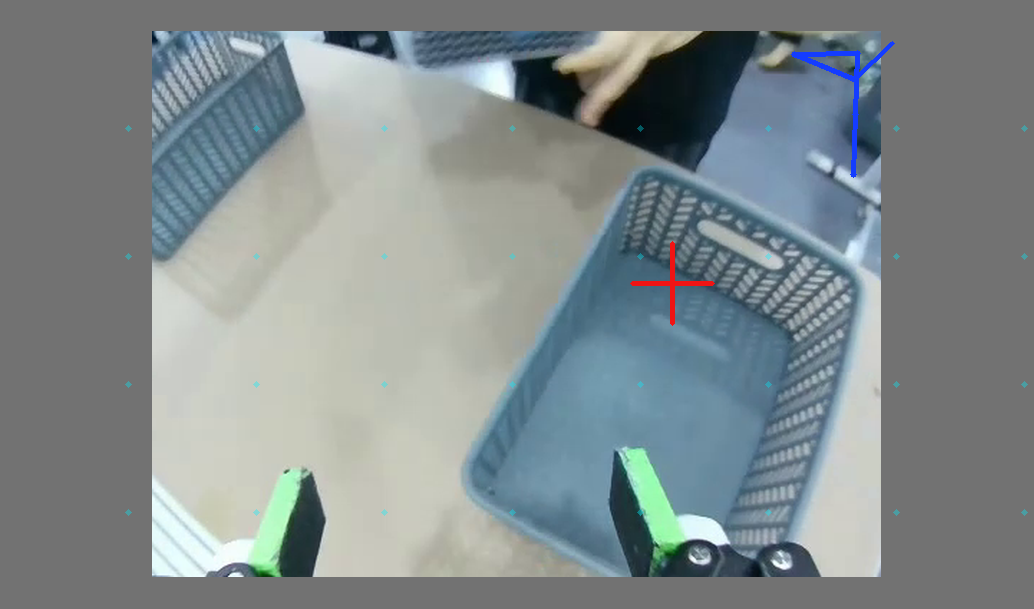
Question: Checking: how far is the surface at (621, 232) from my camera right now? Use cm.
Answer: 46.5 centimetres.

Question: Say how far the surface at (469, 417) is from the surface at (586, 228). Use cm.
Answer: 22.8 centimetres.

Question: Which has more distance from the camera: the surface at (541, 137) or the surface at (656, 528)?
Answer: The surface at (541, 137).

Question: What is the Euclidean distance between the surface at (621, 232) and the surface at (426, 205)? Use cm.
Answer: 21.3 centimetres.

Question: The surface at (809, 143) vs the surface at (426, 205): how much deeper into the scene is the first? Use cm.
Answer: 122.2 centimetres.

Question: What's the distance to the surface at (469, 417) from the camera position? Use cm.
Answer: 45.3 centimetres.

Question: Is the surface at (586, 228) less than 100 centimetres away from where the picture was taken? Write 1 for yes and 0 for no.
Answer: 1

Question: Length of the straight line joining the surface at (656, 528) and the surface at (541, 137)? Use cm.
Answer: 54.7 centimetres.

